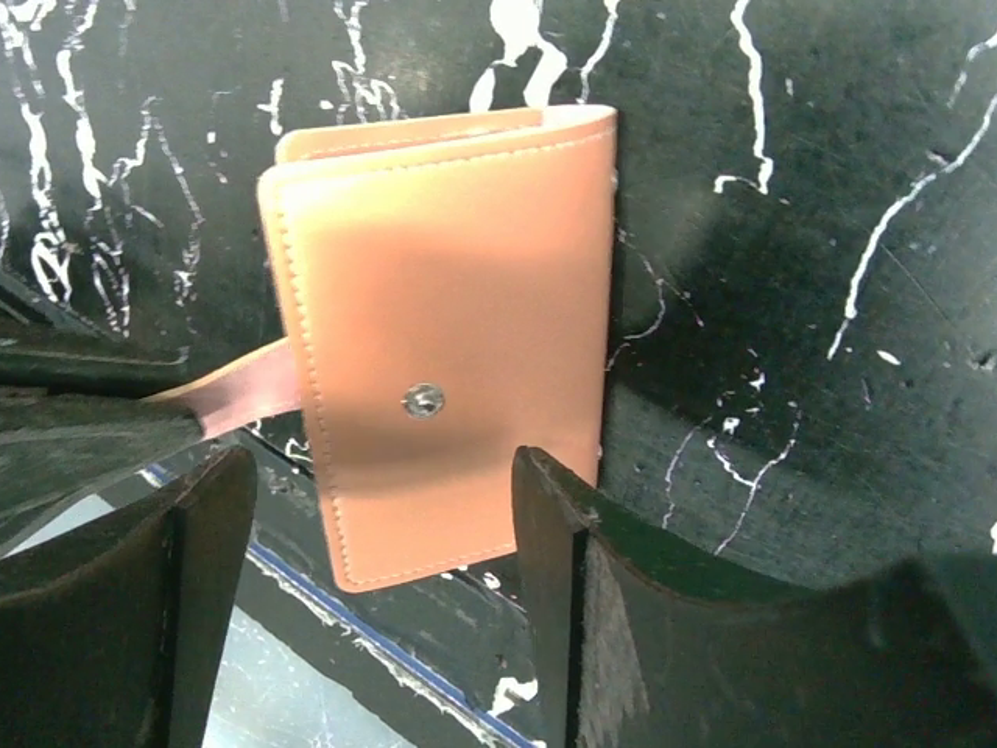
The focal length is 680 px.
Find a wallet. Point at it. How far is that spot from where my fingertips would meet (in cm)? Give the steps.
Where the fingertips would meet: at (378, 461), depth ~ 14.9 cm
Wallet: at (438, 217), depth ~ 13.2 cm
Ahead = object depth - fingertip depth = 13.2 - 14.9 = -1.7 cm
Right of the fingertips ~ 1.3 cm
Down from the fingertips ~ -4.9 cm
Distance = sqrt(ahead**2 + right**2 + down**2) = sqrt((-1.7)**2 + 1.3**2 + (-4.9)**2) = 5.3 cm
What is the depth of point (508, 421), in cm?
15.9
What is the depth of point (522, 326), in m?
0.149
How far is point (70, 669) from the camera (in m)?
0.066
